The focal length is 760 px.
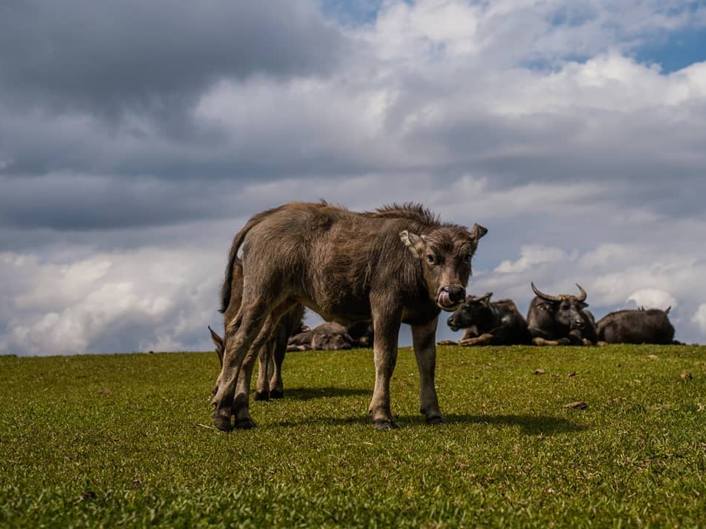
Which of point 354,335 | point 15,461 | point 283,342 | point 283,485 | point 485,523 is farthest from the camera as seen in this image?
point 354,335

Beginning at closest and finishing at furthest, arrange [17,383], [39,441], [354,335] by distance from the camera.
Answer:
[39,441]
[17,383]
[354,335]

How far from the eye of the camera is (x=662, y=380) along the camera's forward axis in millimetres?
16003

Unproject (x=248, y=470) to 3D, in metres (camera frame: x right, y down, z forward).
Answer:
(-1.14, 2.26, 8.36)

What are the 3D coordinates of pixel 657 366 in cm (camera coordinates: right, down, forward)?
(757, 255, 1887)

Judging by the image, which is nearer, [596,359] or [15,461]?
[15,461]

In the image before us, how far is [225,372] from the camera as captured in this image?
12.3 meters

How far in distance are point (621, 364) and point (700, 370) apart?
7.98 feet

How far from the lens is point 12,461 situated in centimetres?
930

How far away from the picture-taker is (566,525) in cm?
636

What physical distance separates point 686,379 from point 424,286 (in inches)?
308

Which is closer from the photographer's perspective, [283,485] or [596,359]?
[283,485]

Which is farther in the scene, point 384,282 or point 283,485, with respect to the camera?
point 384,282

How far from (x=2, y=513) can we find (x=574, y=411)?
924cm

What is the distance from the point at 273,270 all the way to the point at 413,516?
6138 millimetres

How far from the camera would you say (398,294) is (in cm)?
1123

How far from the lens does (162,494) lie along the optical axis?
6.86 m

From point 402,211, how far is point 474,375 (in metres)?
7.54

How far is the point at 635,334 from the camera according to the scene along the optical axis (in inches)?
1171

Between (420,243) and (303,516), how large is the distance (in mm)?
5612

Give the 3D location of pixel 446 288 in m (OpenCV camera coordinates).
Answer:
(1.29, 0.33, 10.58)

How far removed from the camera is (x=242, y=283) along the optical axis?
49.0ft

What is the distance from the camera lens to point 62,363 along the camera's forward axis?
25.0m
